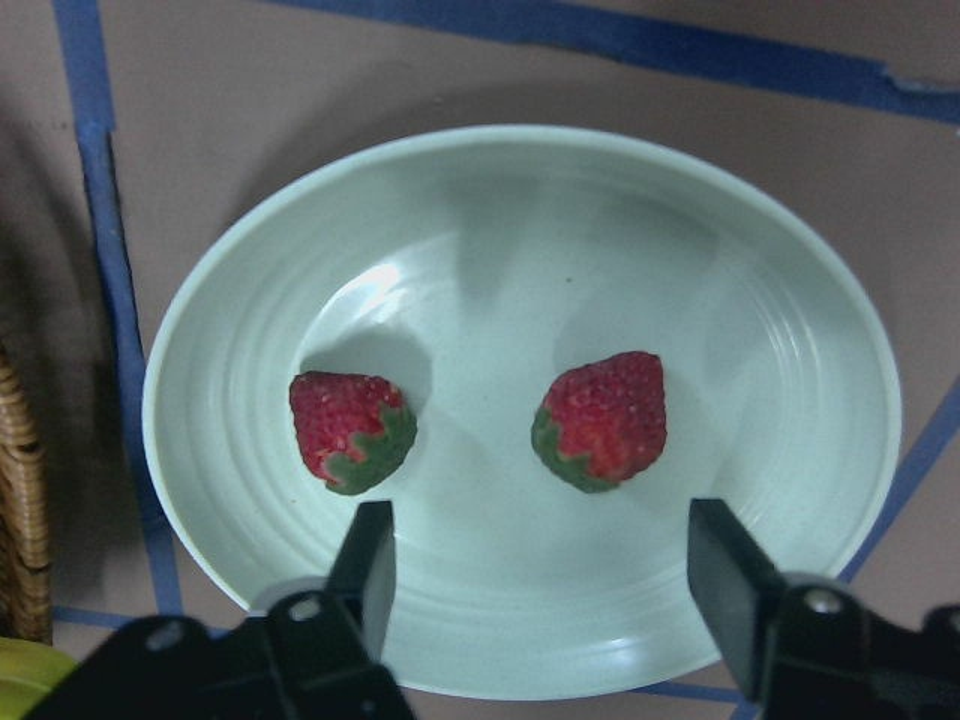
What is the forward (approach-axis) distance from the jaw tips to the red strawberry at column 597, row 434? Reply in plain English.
Along where the gripper points, the separation between its tips and the red strawberry at column 597, row 434 is 2.0 centimetres.
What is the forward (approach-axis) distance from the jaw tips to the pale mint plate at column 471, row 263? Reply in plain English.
Along where the gripper points, the separation between its tips and the pale mint plate is 2.2 centimetres.
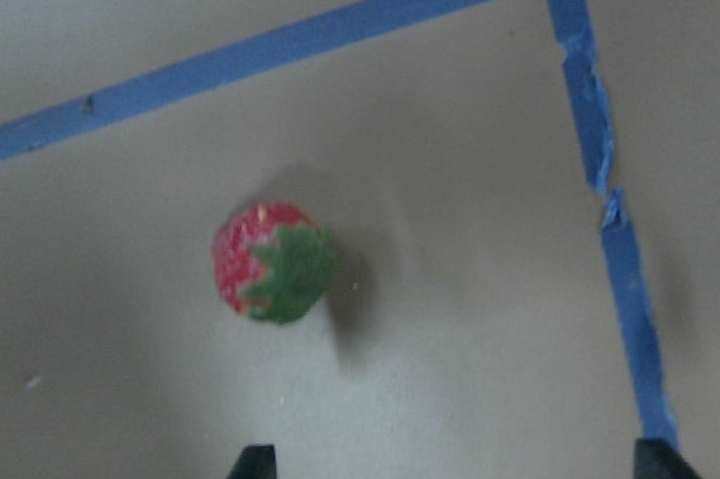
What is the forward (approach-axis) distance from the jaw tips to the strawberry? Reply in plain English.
Along where the gripper points, the separation between its tips and the strawberry is 1.9 centimetres.
